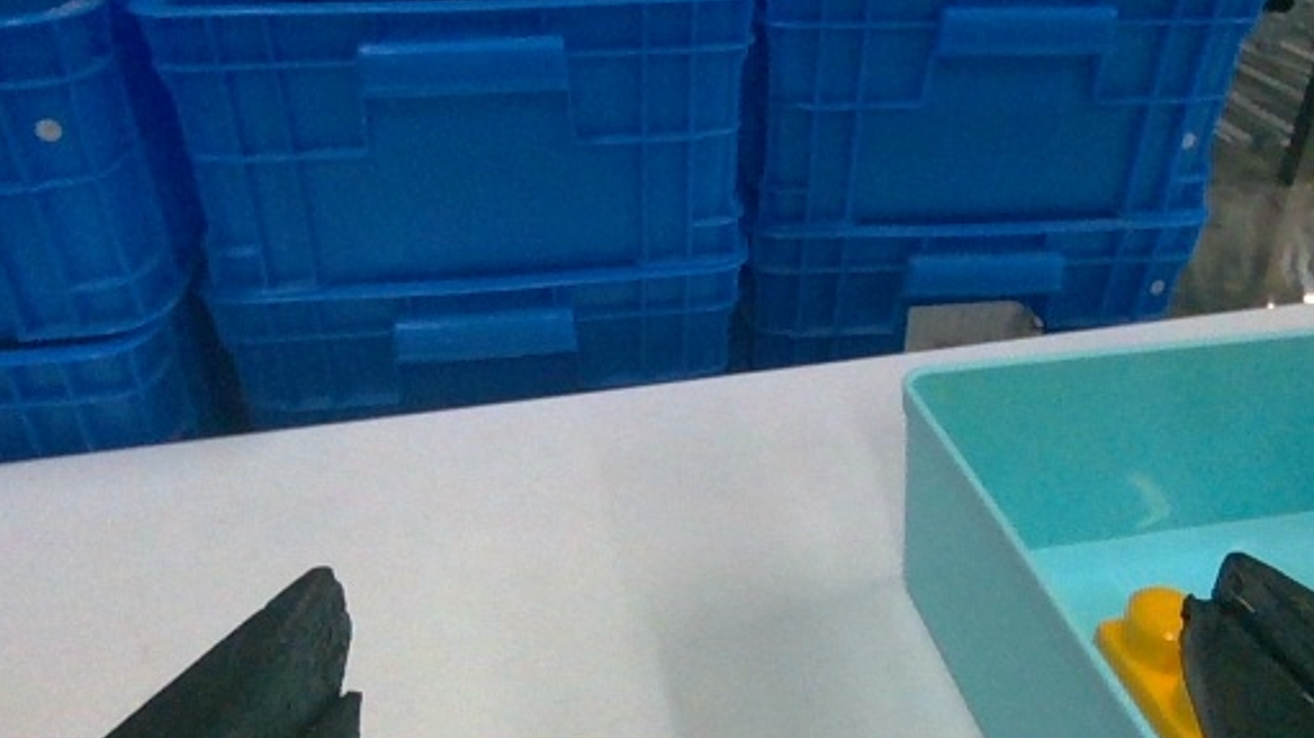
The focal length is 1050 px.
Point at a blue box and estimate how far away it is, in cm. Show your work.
Location: (937, 96)
Opposite edges: (759, 72), (1235, 55)
Size in pixels = √((1235 − 759)² + (72 − 55)²) = 476 px
Real size ≈ 30.4 cm
Depth = focal length × real size ÷ size in pixels = 1050 × 30.4 ÷ 476 = 67.1 cm
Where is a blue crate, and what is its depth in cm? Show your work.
Location: (525, 127)
Opposite edges: (178, 100), (738, 67)
Size in pixels = √((738 − 178)² + (100 − 67)²) = 561 px
Real size ≈ 28.7 cm
Depth = focal length × real size ÷ size in pixels = 1050 × 28.7 ÷ 561 = 53.7 cm
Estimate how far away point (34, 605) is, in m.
0.448
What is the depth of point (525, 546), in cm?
48.1
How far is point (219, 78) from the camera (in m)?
0.515
